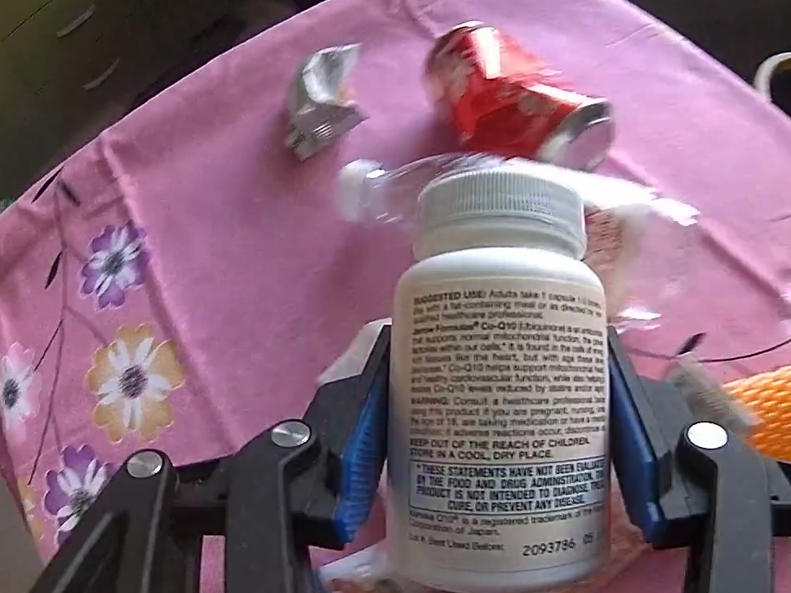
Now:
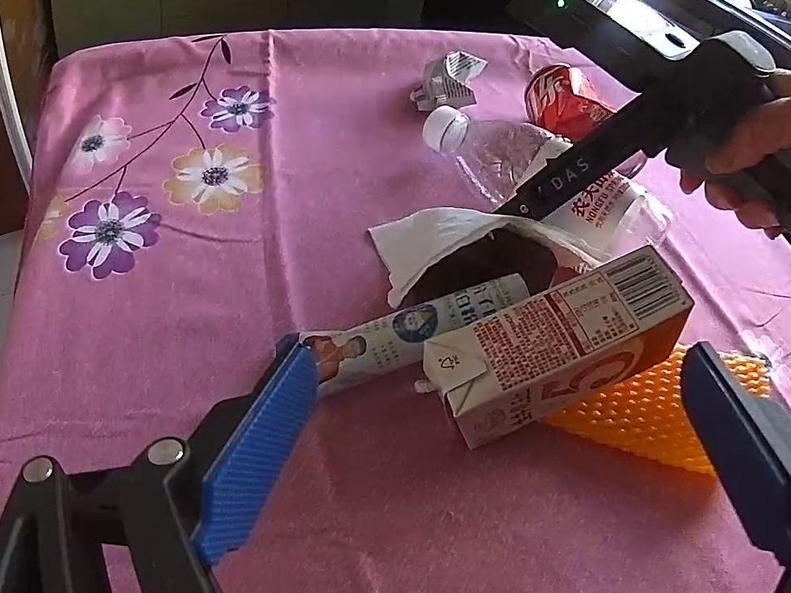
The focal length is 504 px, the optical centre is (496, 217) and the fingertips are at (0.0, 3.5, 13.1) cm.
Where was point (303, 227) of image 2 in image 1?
[248, 413]
